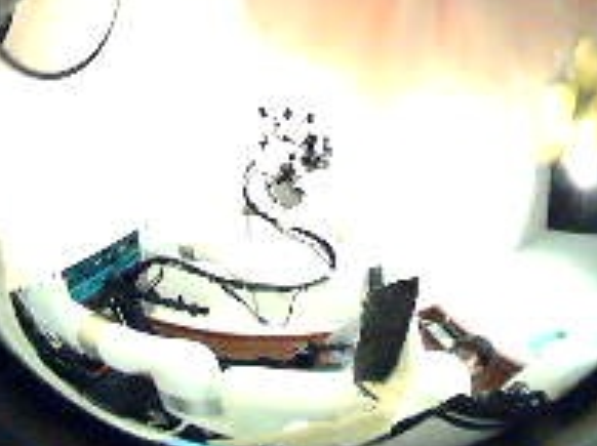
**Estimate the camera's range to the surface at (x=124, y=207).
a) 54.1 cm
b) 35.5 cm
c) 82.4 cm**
a)

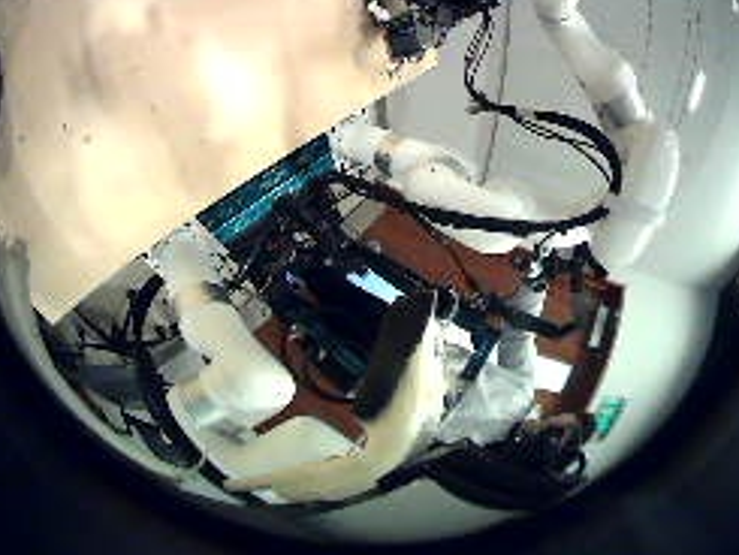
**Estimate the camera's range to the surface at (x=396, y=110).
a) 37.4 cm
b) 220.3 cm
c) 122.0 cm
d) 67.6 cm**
c)

